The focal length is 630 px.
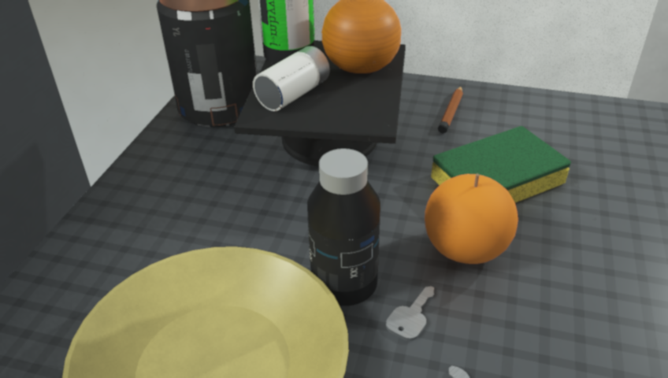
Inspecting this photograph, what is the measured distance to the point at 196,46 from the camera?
55.6 centimetres

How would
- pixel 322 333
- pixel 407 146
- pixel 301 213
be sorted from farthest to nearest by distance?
pixel 407 146, pixel 301 213, pixel 322 333

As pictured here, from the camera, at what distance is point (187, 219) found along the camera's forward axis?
1.679 feet

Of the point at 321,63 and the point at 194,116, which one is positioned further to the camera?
the point at 194,116

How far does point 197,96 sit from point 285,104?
0.120 meters

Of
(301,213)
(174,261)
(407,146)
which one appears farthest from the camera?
(407,146)

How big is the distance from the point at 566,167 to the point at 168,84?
217.8 cm

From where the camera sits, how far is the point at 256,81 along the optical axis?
512 millimetres

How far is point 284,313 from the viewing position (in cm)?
42.4

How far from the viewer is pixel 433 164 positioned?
53.7 centimetres

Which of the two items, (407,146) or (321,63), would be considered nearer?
(321,63)

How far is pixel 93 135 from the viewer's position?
7.267ft

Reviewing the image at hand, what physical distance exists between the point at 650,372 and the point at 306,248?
0.248m

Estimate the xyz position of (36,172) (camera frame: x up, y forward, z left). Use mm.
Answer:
(22, 853, 405)

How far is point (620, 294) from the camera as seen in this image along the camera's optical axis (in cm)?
44.2

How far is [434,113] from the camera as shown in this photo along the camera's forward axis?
2.069 feet

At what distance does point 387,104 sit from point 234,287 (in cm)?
20.0

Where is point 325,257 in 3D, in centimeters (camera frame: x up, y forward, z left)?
(-4.5, 41.3, 0.5)

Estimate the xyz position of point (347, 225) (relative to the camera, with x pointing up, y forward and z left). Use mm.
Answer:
(-23, 391, -9)

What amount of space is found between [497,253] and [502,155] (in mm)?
119

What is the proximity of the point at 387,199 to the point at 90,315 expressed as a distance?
0.813 ft

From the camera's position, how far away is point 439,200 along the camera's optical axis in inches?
17.53
